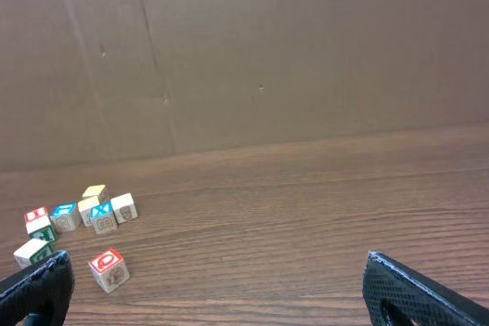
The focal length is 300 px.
TCP approach offset of the red-lettered block seen at (109, 265) (centimetres) ... 18.1
the red-lettered block seen at (109, 265) side relative to gripper (left/right) ... left
